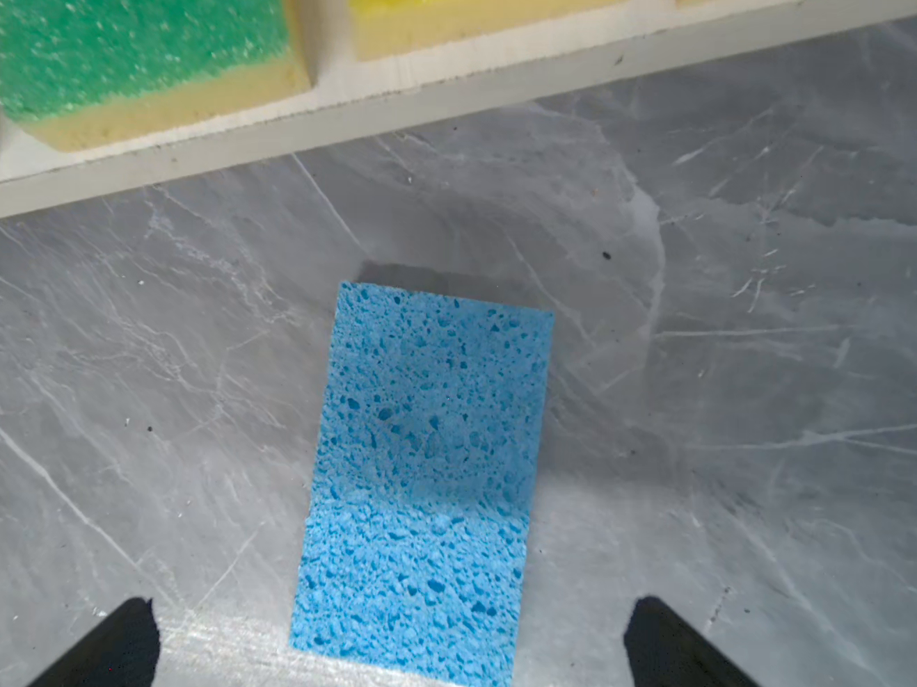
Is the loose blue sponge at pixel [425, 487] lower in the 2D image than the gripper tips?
no
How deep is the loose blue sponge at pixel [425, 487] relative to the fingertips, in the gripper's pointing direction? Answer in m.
0.061m
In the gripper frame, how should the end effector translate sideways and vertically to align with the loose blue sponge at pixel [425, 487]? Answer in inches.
right 0.4in, then down 0.8in
